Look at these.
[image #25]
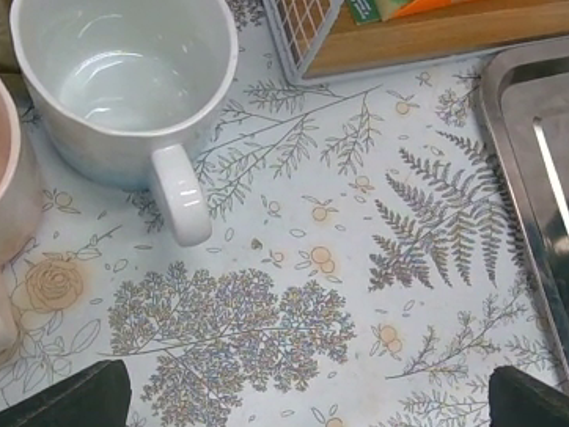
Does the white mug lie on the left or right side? left
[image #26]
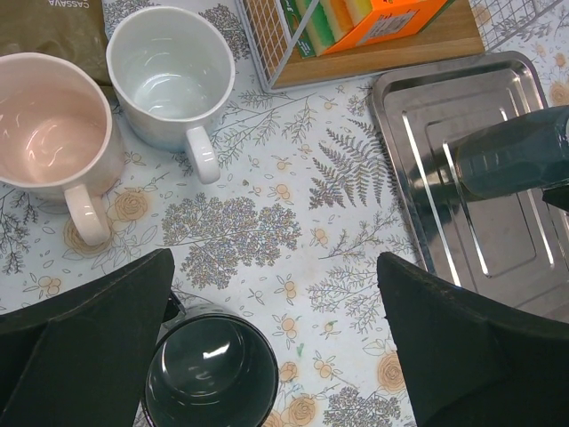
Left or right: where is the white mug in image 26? left
